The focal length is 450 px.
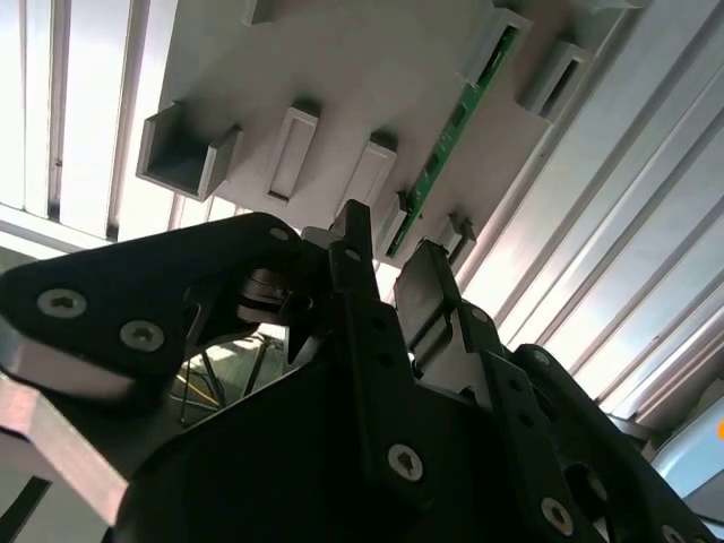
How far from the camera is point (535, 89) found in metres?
0.227

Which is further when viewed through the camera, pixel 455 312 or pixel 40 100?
pixel 40 100

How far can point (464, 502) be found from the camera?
0.070 meters

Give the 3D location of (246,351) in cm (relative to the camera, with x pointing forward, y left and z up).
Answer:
(144.7, 36.9, -26.9)

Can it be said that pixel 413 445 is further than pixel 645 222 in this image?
No

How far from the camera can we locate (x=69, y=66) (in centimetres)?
25.2

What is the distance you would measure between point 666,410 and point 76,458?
434 mm

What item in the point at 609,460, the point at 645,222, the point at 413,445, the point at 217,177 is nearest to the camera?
the point at 413,445

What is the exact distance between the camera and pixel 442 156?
0.243 m

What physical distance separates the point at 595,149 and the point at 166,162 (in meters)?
0.246

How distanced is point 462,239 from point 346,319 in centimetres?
18.8

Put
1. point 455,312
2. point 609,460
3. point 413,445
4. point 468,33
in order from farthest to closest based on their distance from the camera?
1. point 468,33
2. point 455,312
3. point 609,460
4. point 413,445

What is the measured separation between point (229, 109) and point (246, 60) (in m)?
0.029

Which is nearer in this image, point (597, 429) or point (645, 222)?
point (597, 429)

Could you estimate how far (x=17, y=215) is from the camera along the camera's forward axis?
0.995ft

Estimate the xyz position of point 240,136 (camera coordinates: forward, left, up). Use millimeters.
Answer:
(259, 70, 76)

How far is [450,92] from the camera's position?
9.55 inches

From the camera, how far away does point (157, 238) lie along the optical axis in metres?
0.092

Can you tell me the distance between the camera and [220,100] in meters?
0.250

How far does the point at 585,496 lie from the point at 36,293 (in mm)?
110

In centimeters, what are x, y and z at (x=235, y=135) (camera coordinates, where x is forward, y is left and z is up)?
(25.3, 7.0, 7.5)

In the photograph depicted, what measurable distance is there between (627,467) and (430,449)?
0.052 metres

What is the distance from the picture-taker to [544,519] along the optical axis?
6.6 cm
